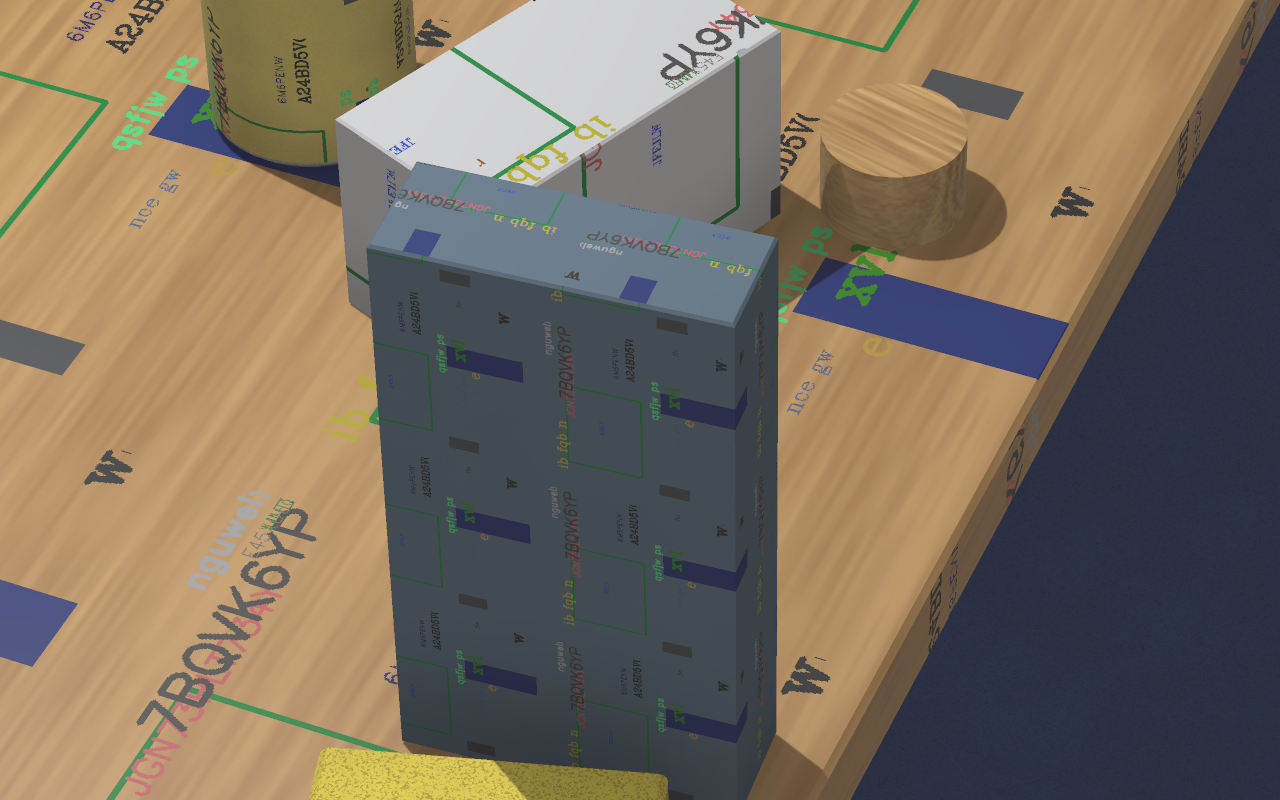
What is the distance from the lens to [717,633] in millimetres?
1265

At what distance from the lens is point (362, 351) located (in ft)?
4.777

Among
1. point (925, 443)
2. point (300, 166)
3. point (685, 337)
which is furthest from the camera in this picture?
point (300, 166)

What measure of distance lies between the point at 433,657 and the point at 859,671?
12.6cm

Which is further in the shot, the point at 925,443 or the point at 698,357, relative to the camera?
the point at 925,443

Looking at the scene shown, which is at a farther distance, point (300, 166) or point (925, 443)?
point (300, 166)

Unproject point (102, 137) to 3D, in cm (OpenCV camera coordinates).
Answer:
(-17.1, -8.3, 153.2)

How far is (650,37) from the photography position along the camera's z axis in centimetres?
144.7

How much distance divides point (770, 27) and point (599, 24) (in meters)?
0.052

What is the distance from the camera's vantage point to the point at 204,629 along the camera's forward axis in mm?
1371

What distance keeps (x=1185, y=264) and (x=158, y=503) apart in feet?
3.897

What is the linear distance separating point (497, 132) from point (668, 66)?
0.192ft

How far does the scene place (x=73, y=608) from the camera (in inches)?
54.25

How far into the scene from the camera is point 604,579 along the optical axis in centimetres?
126.6

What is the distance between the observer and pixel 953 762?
7.407 feet

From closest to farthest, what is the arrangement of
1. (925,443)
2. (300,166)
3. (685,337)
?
(685,337) < (925,443) < (300,166)

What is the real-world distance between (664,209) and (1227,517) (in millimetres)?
973

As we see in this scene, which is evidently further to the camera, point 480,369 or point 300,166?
point 300,166

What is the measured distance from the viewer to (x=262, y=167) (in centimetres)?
152.0

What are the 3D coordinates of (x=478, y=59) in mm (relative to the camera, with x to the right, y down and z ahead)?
(-48, -102, 1441)

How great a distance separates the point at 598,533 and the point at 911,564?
0.159 meters

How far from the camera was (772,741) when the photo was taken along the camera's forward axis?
4.382 ft

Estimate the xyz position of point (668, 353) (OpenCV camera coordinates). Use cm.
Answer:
(0.7, -1.2, 120.3)
